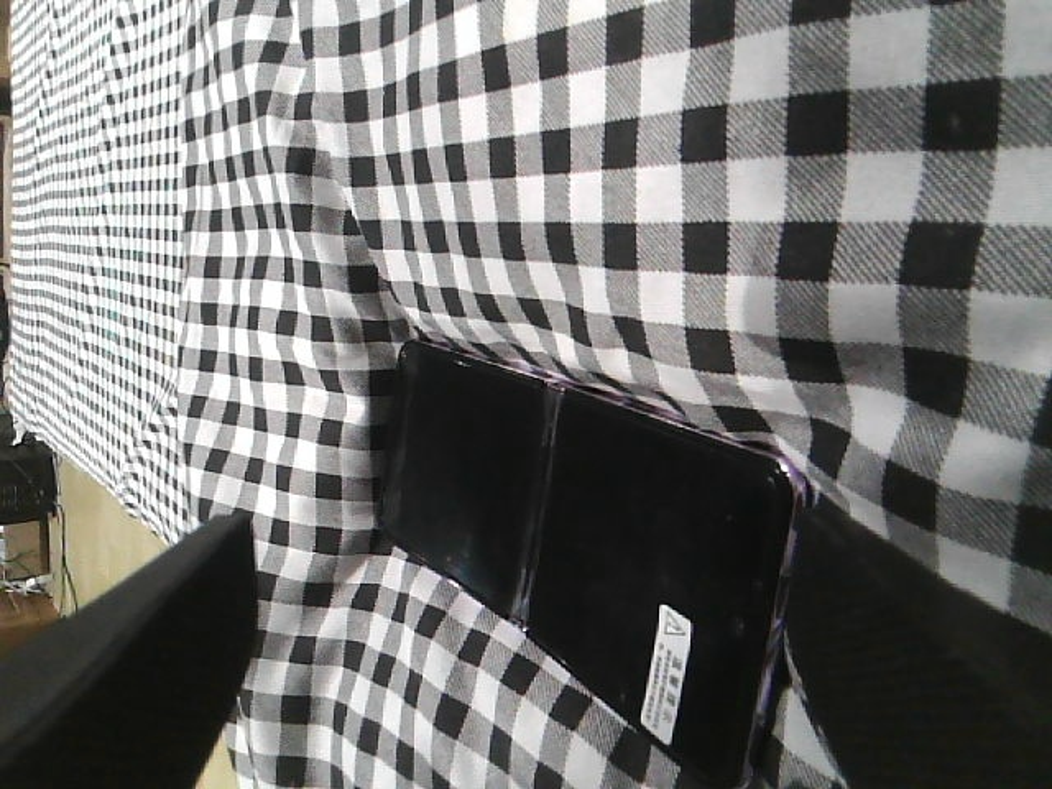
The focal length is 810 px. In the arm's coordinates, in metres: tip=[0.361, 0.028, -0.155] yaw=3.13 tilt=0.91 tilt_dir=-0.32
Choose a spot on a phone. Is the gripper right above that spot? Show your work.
Phone: at (630, 533)
Spot straight below the gripper: (777, 501)
Error right in the image ≈ -0.040 m
Error up in the image ≈ -0.017 m
Image right, in the arm's axes = (cos(yaw), sin(yaw)) = (cos(3.13), sin(3.13)) = (-1.000, 0.012)
Image up, in the arm's axes = (-sin(yaw), cos(yaw)) = (-0.012, -1.000)
Move = error right · image right + error up · image up = -0.040 · (-1.000, 0.012) + (-0.017) · (-0.012, -1.000) = (0.040, 0.017) m
Target = tip + move = (0.361, 0.028) + (0.040, 0.017) = (0.401, 0.045) m
Length of the move = √(0.040² + 0.017²) = 0.043 m
Lined up (within 0.02 m)? 0.043 ≥ 0.02, so no
